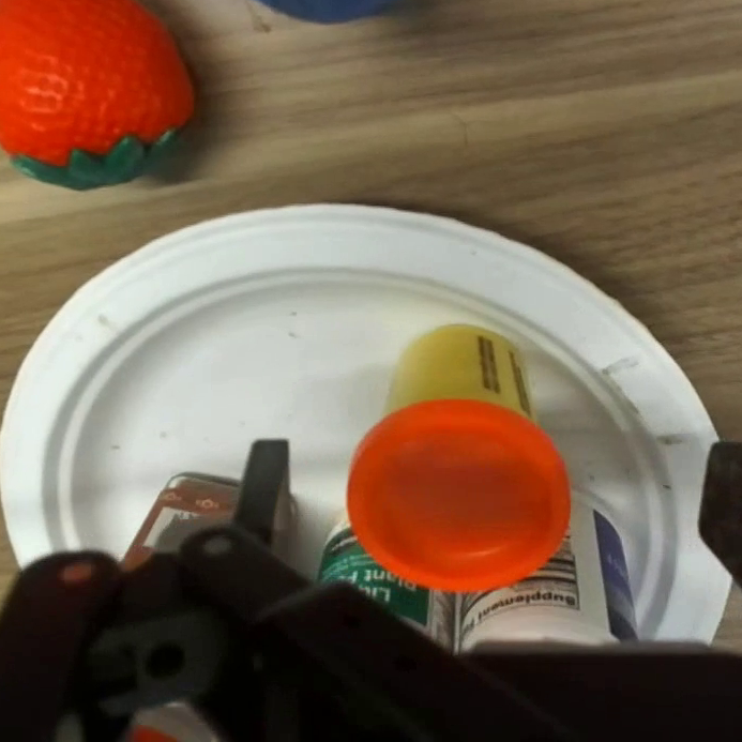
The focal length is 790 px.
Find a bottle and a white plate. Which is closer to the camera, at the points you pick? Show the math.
Bottle: at (417, 604), depth: about 20.4 cm
White plate: at (226, 344), depth: about 22.6 cm
Compare the depths: 20.4 < 22.6
Answer: bottle
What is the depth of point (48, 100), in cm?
16.2
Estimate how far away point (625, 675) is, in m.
0.092
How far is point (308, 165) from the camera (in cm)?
20.3
